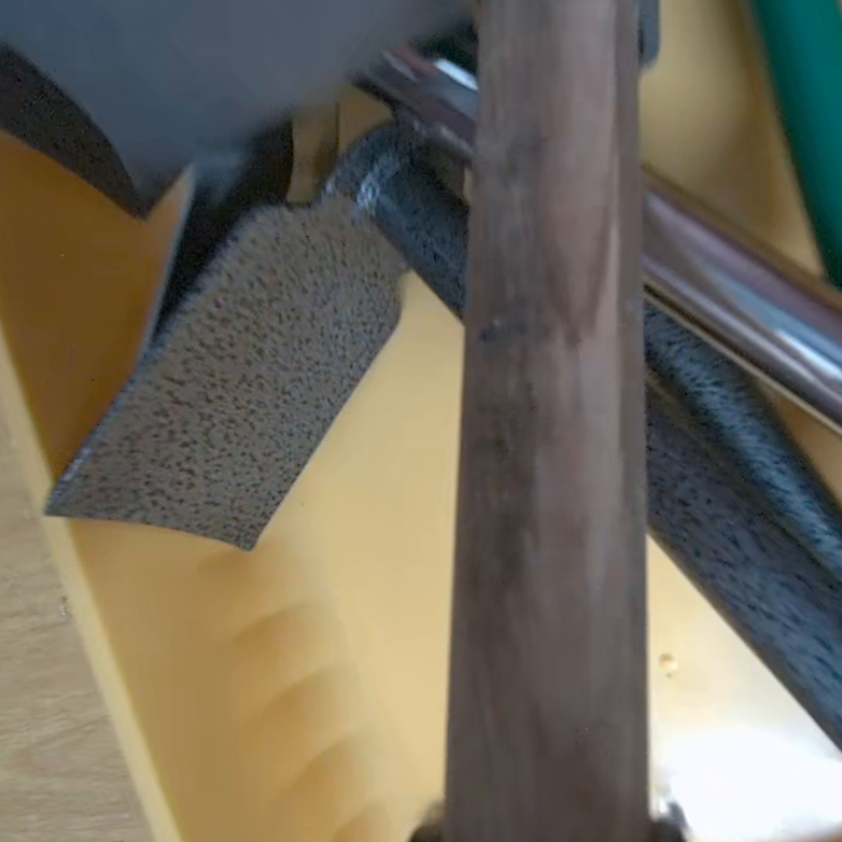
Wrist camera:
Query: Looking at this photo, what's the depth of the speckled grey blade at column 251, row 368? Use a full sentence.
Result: Relative to the camera, the speckled grey blade at column 251, row 368 sits at a depth of 19.0 cm.
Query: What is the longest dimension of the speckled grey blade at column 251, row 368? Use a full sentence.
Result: Physically, the speckled grey blade at column 251, row 368 is about 9.5 cm in length.
